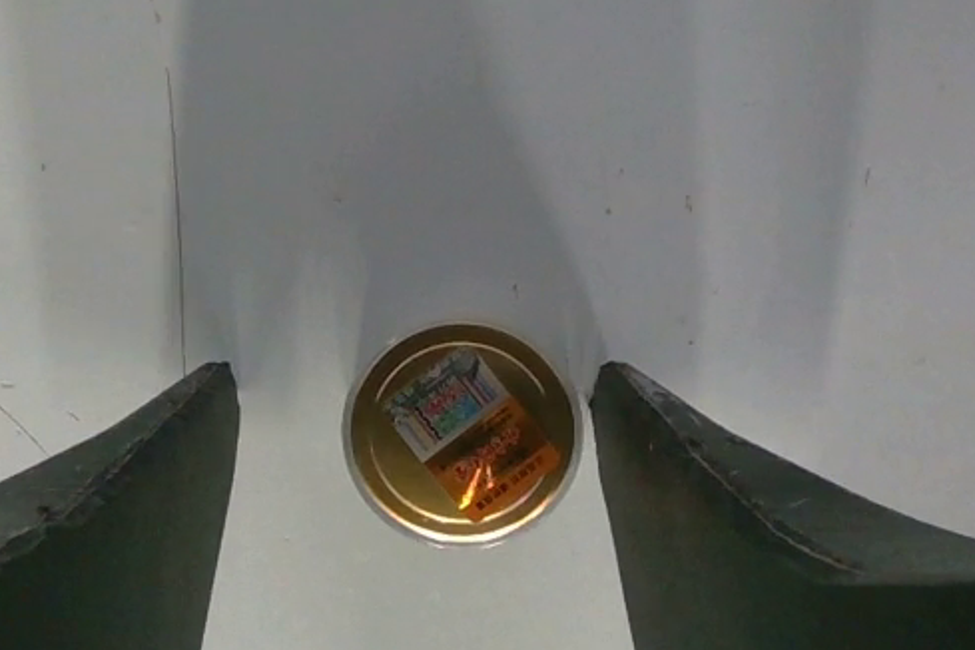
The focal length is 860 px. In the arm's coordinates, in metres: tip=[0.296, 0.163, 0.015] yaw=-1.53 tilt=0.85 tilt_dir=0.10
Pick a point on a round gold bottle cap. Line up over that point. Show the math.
Round gold bottle cap: at (463, 427)
Where the gripper would land: (416, 385)
Offset right in the picture ≈ 0.009 m
Offset up in the picture ≈ -0.005 m
Picture right, in the arm's axes = (cos(yaw), sin(yaw)) = (cos(-1.53), sin(-1.53)) = (0.041, -0.999)
Picture up, in the arm's axes = (-sin(yaw), cos(yaw)) = (0.999, 0.041)
Move = offset right × picture right + offset up × picture up = 0.009 × (0.041, -0.999) + (-0.005) × (0.999, 0.041) = (-0.005, -0.009) m
Goal = tip + move = (0.296, 0.163) + (-0.005, -0.009) = (0.291, 0.154) m
Distance to move = √((-0.005)² + (-0.009)²) = 0.010 m
Lined up before moving (within 0.02 m)? 0.010 < 0.02, so yes
